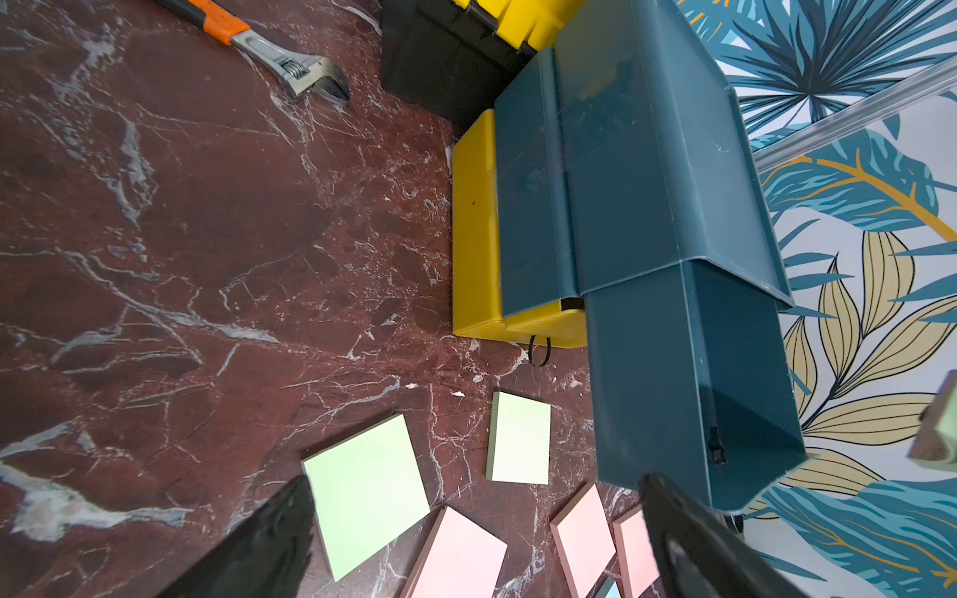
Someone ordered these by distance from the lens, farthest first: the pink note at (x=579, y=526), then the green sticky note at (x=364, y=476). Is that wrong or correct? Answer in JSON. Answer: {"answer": "correct"}
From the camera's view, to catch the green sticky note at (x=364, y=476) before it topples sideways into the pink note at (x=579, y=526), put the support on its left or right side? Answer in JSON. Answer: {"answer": "right"}
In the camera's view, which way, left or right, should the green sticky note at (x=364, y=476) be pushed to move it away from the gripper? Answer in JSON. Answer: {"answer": "left"}
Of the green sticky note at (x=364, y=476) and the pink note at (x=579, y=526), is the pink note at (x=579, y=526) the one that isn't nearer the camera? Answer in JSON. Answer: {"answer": "yes"}
